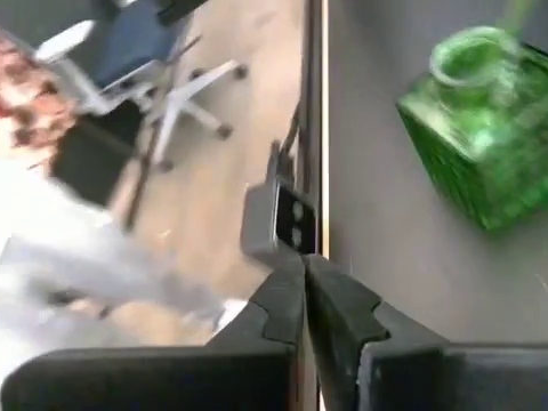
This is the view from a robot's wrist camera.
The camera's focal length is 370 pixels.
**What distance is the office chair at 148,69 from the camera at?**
Roughly 1564 mm from the viewpoint.

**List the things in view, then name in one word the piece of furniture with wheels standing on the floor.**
Chair

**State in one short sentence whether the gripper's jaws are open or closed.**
The gripper's jaws are closed or nearly closed.

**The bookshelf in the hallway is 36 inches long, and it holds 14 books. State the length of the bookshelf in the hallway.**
The bookshelf in the hallway is 36 inches long.

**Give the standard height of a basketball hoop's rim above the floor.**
10 feet (about 3.05 m)

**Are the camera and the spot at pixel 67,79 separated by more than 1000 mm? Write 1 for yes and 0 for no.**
1

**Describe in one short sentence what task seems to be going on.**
A gripper seems to be handling or moving near a small dark box-shaped device at the edge of a table.

